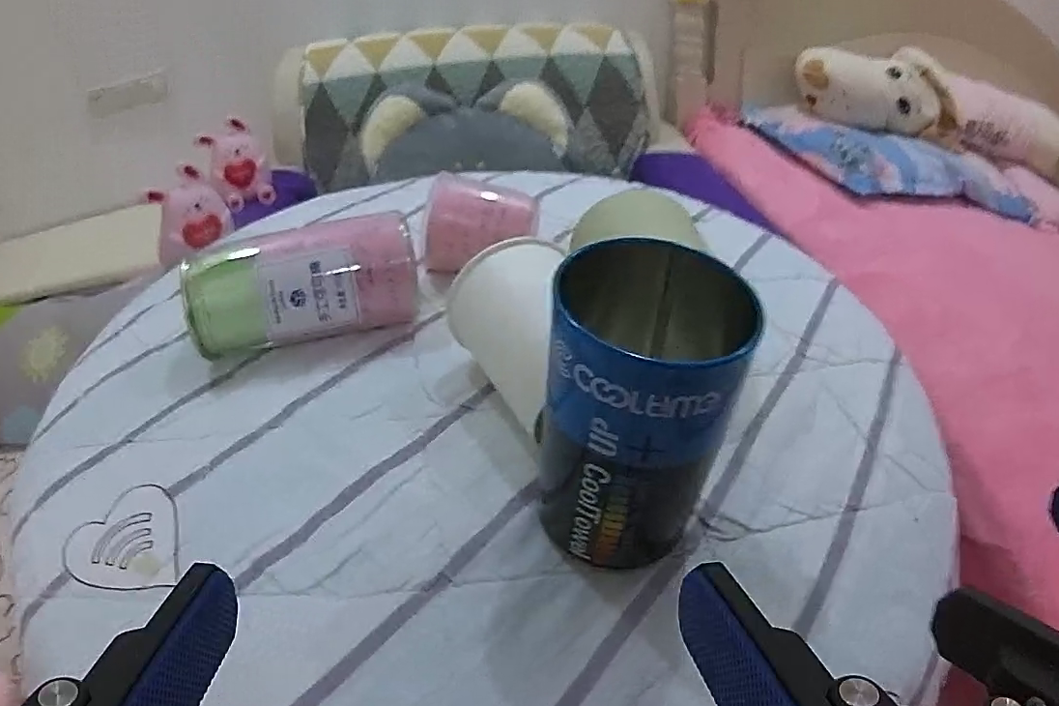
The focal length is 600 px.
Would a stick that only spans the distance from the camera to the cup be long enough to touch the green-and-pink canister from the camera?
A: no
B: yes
A

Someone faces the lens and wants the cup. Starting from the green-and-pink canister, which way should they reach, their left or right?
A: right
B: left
B

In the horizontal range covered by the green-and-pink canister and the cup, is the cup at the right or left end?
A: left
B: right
B

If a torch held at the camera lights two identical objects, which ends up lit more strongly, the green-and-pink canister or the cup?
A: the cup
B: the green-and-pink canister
A

